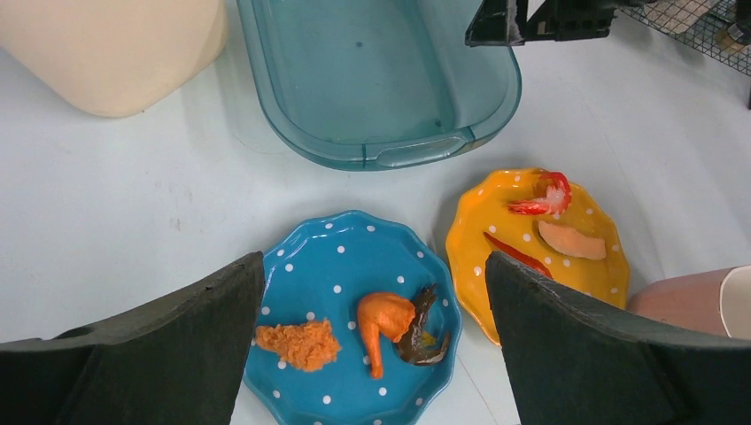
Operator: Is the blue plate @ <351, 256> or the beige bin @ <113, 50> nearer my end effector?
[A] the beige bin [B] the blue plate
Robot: B
